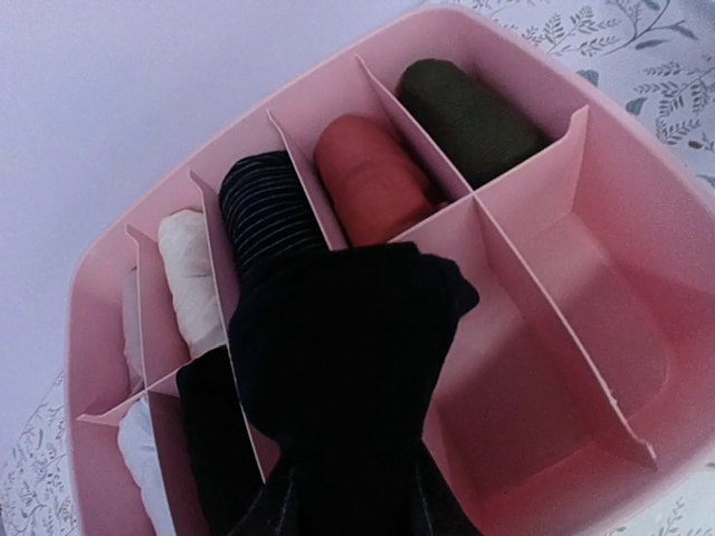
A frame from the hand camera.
measured depth of the spot at column 537, row 32 - 0.249 m
Euclidean distance the spot at column 578, row 423 to the spot at column 507, row 407 - 0.035 m
camera depth of the spot at column 578, row 423 - 0.141 m
the spot at column 241, row 381 z distance from camera - 0.082 m
more distant: the spot at column 507, row 407 or the spot at column 436, row 503 - The spot at column 507, row 407
the spot at column 551, row 362–the spot at column 654, row 243 distance - 0.072 m
